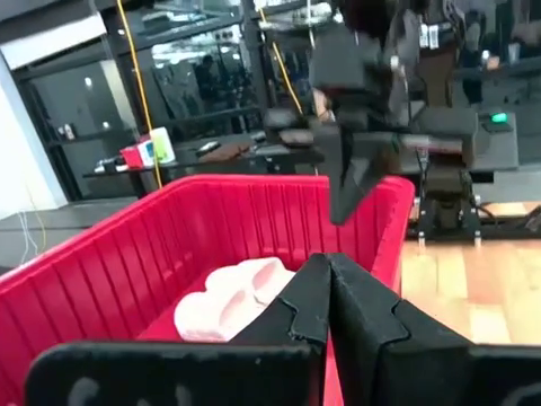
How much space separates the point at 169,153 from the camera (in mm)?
2686

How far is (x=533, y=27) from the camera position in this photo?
10.490ft

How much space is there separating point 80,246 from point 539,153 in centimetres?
413.4

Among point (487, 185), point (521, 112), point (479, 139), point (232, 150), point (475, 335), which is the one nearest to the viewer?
point (475, 335)

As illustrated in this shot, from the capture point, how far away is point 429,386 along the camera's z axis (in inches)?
1.66

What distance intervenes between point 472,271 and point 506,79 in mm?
3610

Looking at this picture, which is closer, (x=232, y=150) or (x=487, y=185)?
(x=487, y=185)

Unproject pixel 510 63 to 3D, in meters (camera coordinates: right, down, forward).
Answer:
(2.300, -1.339, 3.342)

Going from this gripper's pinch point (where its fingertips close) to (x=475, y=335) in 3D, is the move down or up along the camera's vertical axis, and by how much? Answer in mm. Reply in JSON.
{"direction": "down", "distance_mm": 169}

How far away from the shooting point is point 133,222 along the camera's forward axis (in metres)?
0.613

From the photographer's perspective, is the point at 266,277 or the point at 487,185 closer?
the point at 266,277

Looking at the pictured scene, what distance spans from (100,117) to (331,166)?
5.438 metres

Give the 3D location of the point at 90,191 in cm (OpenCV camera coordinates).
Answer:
(-259.7, -17.0, 544.3)

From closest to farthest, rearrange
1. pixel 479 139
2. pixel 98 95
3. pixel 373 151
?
pixel 373 151 → pixel 479 139 → pixel 98 95

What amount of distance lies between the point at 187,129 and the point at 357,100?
467.1cm

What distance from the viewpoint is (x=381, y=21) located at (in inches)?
11.65

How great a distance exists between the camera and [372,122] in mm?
308

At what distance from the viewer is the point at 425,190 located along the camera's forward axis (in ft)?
2.394

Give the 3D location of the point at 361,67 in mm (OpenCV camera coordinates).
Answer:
(66, -99, 263)

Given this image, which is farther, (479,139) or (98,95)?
(98,95)

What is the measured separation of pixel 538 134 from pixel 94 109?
531.1cm

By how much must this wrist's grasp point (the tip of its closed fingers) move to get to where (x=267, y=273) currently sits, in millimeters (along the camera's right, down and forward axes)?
(-21, 105, 543)

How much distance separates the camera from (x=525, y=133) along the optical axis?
3.419m

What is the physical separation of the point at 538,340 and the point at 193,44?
4.603 meters

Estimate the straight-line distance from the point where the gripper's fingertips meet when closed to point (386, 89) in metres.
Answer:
0.231

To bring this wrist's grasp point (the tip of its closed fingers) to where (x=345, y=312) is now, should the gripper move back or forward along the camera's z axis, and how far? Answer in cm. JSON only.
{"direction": "back", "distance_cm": 2.9}

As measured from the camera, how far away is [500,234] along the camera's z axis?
2.293 feet
